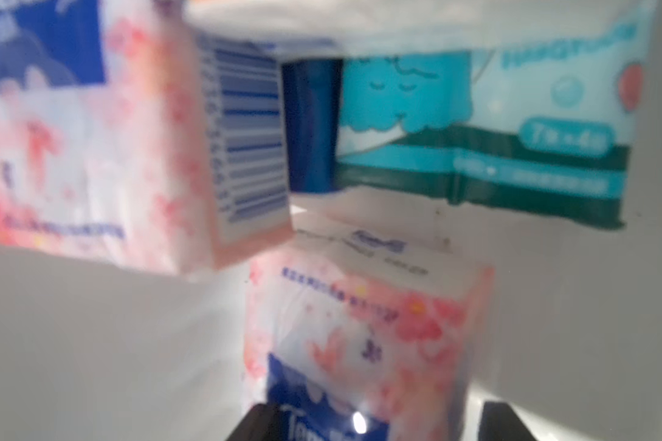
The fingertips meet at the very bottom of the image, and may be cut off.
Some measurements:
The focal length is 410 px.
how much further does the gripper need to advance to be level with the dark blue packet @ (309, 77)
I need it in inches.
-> 0.5 inches
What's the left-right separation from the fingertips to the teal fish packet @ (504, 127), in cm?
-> right: 2.0 centimetres
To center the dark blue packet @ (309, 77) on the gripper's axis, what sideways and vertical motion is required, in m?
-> left: 0.013 metres, then up: 0.072 metres
